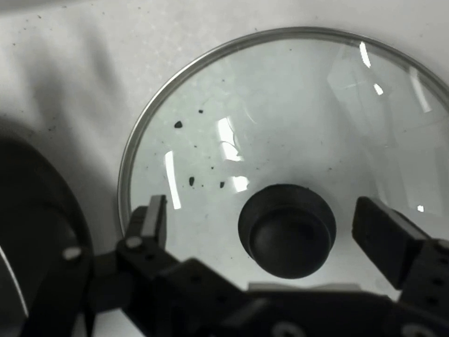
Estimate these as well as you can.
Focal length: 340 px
with the lid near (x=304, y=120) as reference, is the dark round knob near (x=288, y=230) up or down in the image Down.
Which horizontal direction must the lid itself travel to be centred in the picture? Left.
With the gripper camera view in mind, would the dark round knob be narrower than 10 cm? Write 1 for yes and 0 for no. 1
